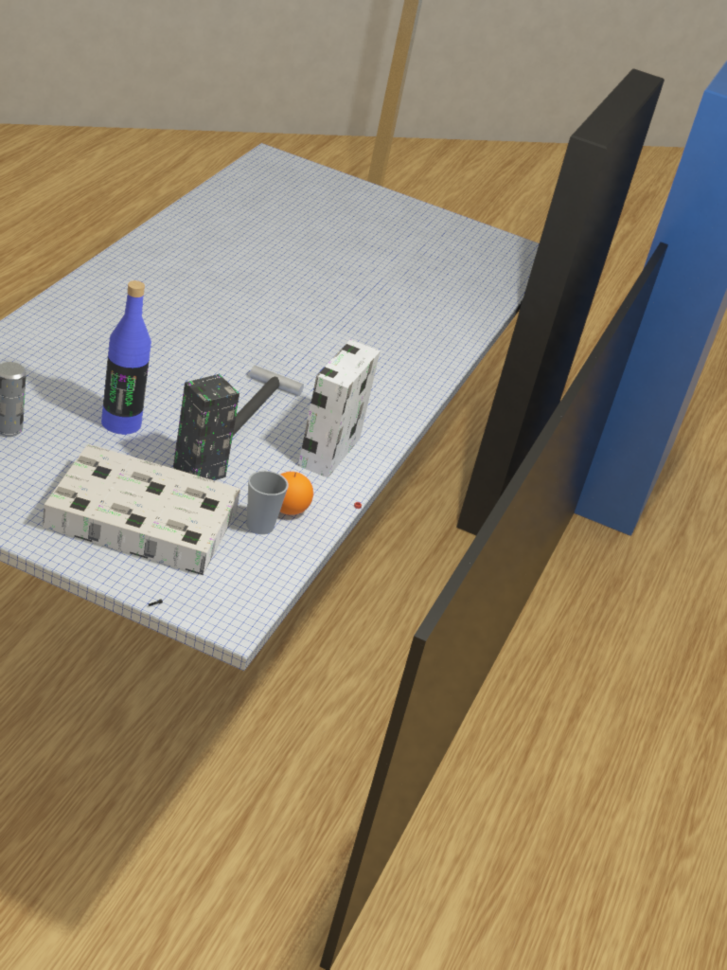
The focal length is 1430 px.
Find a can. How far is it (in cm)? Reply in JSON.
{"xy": [11, 398], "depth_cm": 255.6}
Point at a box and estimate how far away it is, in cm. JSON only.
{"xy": [338, 407], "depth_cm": 260.4}
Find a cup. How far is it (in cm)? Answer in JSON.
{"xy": [264, 500], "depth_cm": 246.6}
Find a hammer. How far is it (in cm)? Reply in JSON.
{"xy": [265, 393], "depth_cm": 284.3}
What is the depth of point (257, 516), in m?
2.50
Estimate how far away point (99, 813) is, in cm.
275.0
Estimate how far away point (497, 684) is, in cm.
325.3
